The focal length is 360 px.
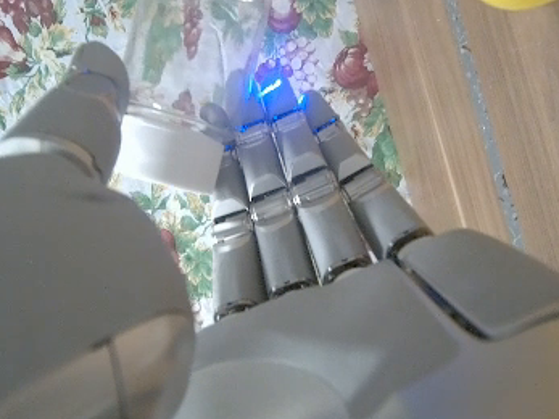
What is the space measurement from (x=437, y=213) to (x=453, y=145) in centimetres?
12.5

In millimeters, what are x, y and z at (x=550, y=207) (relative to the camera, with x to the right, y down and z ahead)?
(199, -2, 263)

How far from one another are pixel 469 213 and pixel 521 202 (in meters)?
0.095

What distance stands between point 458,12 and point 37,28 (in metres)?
0.603

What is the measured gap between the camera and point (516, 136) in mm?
275

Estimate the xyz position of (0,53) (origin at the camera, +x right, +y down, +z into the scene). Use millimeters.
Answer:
(-439, -226, 564)

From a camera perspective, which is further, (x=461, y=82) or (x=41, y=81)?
(x=41, y=81)

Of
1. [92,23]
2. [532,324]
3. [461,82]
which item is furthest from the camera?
[92,23]

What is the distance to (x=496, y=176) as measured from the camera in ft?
1.036

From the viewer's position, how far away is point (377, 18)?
1.564ft

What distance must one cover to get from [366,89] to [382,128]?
6.2 centimetres

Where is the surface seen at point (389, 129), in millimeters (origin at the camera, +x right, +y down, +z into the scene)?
(174, -117, 569)

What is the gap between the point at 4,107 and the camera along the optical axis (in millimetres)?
565

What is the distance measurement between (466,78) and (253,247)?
0.961ft

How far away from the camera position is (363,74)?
22.12 inches

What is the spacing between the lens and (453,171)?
39.9cm

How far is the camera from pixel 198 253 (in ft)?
1.843

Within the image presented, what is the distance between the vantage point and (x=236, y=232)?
113 mm

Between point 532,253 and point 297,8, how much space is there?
0.450 meters

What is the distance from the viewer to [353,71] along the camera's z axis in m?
0.561

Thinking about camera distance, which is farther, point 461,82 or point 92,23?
point 92,23

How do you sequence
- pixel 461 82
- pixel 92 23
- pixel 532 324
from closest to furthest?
pixel 532 324 < pixel 461 82 < pixel 92 23
